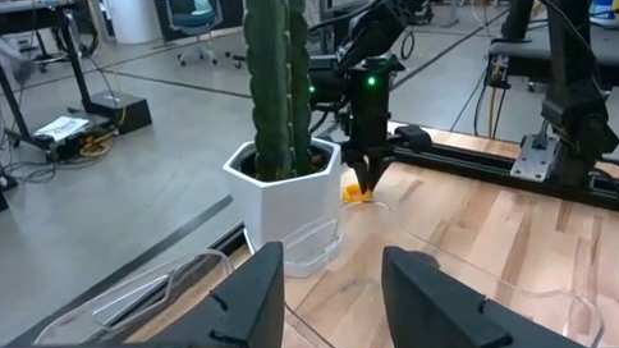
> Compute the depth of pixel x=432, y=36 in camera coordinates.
approx. 5.428 m
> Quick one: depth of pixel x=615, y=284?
approx. 0.482 m
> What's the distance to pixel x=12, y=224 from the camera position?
approx. 2.222 m
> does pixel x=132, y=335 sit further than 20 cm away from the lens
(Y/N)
Y
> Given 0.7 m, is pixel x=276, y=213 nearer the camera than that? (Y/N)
Y
